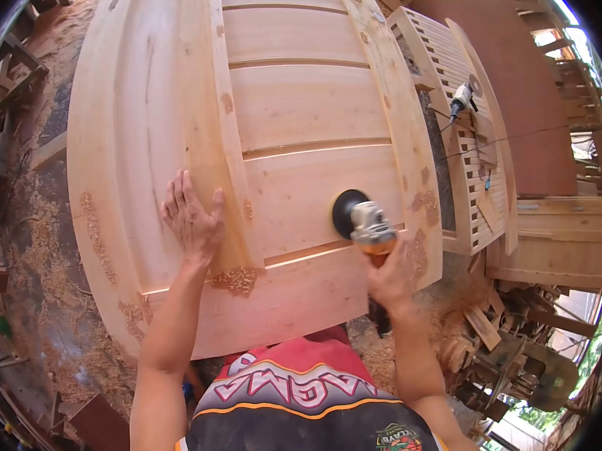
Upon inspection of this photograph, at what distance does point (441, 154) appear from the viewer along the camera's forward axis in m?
1.749

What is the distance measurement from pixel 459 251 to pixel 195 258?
1735mm

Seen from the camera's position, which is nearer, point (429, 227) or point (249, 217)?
point (249, 217)

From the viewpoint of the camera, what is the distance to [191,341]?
323mm

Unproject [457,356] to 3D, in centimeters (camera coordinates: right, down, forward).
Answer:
(163.8, 133.0, 168.1)

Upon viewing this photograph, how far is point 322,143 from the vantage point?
1.536 ft

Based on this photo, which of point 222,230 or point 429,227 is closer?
point 222,230

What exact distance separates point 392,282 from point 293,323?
22.8 cm

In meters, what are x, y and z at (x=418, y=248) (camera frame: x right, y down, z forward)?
(0.310, 0.059, 0.550)

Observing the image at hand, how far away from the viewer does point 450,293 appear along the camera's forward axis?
1.885 metres

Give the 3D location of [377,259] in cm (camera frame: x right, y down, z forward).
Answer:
(14.0, 6.2, 40.2)

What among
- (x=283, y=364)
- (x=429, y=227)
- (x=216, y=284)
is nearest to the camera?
(x=283, y=364)

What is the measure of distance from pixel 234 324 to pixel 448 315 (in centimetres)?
230.5

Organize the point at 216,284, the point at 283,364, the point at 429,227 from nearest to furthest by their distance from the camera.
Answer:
the point at 283,364, the point at 216,284, the point at 429,227

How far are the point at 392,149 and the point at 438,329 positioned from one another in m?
2.056

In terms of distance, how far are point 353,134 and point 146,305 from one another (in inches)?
22.97

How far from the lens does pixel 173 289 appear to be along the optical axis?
1.073 ft

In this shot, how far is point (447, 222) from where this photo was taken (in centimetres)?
193.8

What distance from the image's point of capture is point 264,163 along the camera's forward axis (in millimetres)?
435

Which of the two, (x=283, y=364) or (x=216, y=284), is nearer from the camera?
(x=283, y=364)

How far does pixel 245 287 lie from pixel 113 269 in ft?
0.950

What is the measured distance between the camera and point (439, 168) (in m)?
1.795

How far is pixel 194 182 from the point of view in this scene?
0.393 metres
